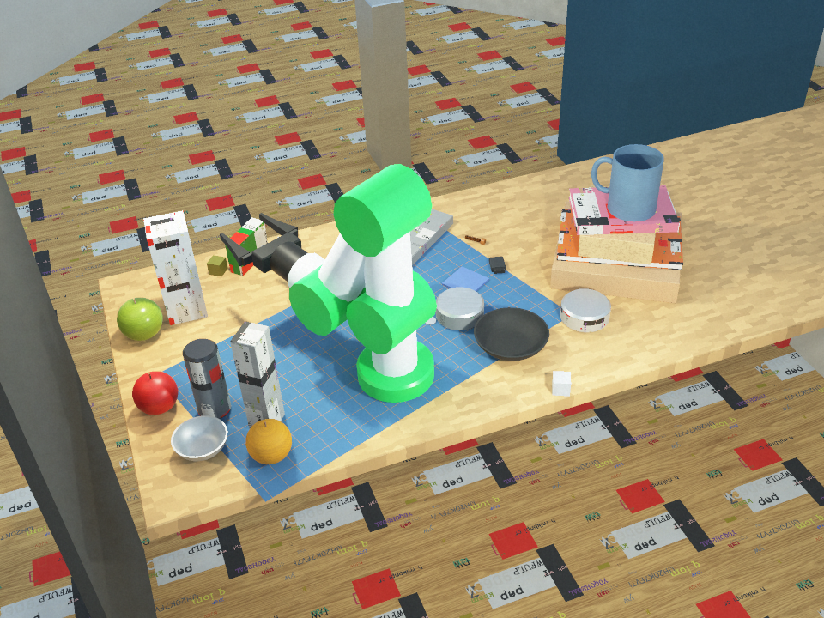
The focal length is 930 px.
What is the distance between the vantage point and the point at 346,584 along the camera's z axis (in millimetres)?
2192

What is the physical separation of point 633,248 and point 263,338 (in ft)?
2.239

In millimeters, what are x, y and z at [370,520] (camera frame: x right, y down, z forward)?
(-104, 529, 2329)

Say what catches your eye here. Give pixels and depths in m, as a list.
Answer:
- tile (465, 279): 1.719 m
- bowl (199, 438): 1.443 m

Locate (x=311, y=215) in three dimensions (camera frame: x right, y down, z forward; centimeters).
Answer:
(-36.5, -33.7, 337.0)

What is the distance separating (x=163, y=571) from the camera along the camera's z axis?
88.13 inches

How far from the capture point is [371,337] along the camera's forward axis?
1425 mm

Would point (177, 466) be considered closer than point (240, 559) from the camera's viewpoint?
Yes

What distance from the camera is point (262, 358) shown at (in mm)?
1359

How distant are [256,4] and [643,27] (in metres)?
2.639

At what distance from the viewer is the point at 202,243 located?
326.5 centimetres

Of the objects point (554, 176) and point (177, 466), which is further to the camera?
point (554, 176)

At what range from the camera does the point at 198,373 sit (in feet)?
4.609

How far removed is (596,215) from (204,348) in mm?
724

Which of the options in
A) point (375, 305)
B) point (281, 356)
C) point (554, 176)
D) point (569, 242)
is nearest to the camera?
point (375, 305)

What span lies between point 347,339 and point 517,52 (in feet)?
10.007

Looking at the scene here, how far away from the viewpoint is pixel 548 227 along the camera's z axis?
184.1 centimetres

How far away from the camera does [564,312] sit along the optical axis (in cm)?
160.0
